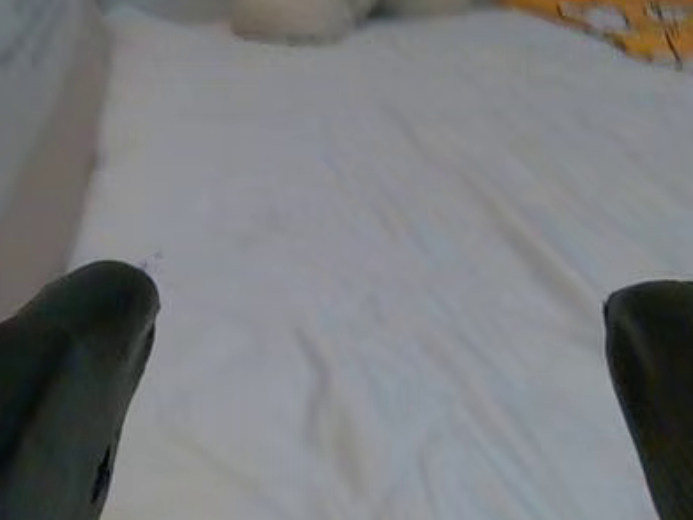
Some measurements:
Does the spot at pixel (649,476) appear deeper in the image than the spot at pixel (662,266)? Format: JSON
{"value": false}
How much distance separates the camera from the spot at pixel (333,220), in centimeters? Format: JSON
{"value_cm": 55.7}
Which of the spot at pixel (508,250) and the spot at pixel (639,101) is at the greater distance from the camera? Format: JSON
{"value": "spot at pixel (639,101)"}
What distance separates the spot at pixel (487,331) from the camera, in centimeters? Format: JSON
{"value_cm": 43.7}
